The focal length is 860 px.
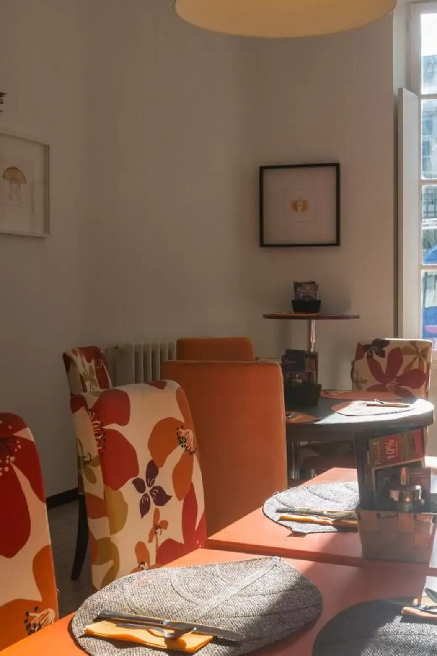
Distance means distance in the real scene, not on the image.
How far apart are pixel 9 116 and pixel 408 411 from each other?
2528 millimetres

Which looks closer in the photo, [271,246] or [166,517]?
[166,517]

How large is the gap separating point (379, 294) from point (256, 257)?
33.8 inches

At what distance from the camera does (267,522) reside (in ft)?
5.45

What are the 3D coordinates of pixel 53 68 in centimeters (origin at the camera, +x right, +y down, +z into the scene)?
(-87, -138, 471)

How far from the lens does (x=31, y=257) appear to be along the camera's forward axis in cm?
455

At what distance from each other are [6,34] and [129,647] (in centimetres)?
388

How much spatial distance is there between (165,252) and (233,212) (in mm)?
572

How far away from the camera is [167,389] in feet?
6.56

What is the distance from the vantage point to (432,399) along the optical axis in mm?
5375

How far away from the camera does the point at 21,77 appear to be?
4481 mm

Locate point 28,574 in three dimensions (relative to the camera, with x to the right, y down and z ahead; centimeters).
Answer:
(-33, 43, 152)

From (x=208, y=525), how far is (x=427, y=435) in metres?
2.62

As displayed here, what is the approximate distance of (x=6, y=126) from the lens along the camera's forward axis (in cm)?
435

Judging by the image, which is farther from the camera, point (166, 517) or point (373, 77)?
point (373, 77)

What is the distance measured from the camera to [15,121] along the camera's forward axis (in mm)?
4443

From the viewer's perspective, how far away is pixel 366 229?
5.41 meters

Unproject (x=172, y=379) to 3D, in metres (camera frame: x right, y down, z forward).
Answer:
(-0.14, 0.16, 2.61)

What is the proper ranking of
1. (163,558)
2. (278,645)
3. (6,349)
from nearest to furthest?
(278,645), (163,558), (6,349)

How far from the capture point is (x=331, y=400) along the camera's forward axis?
3.55 meters

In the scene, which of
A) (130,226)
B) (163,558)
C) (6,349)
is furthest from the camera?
(130,226)

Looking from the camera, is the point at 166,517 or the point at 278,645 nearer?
the point at 278,645

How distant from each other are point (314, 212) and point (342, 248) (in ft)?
0.97
